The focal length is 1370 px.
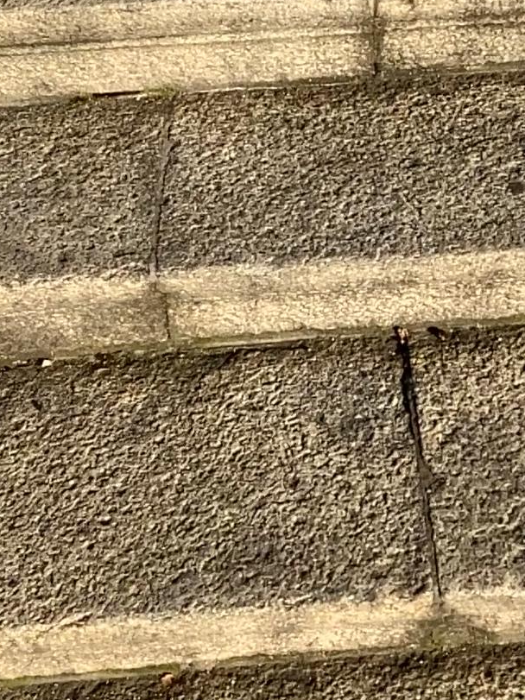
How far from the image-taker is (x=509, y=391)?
1.43m

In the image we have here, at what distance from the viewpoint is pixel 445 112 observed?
1570 millimetres

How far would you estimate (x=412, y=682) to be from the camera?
4.37 feet

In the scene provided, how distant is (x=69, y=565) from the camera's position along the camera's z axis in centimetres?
129

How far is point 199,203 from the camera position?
4.84 ft

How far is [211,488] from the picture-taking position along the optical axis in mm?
1360

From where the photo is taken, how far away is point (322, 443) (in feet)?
4.58

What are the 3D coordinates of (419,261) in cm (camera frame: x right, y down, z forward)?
(16, -9, 138)

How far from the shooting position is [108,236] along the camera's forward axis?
144 cm

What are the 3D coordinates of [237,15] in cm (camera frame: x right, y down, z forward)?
(-3, -38, 156)

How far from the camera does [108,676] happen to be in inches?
51.0
